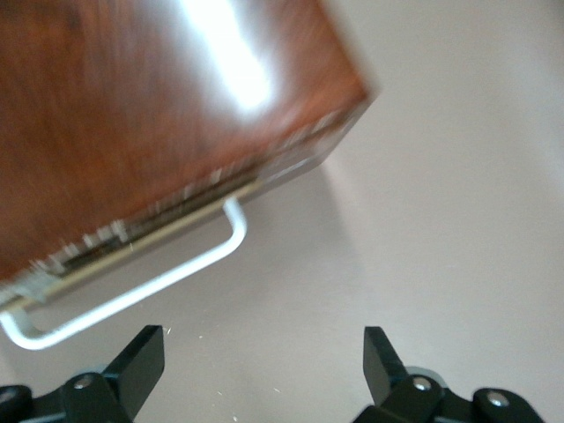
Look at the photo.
For alignment with the handle, would you move the gripper left or right? Answer in a sentence.

In this image, the handle sits on the gripper's left.

Project the fingertip-to-handle vector onto the approach axis: how long is it? Report lengths in cm. Answer in a sentence.

The forward offset of the handle from the gripper's fingertips along the gripper's axis is 4.6 cm.

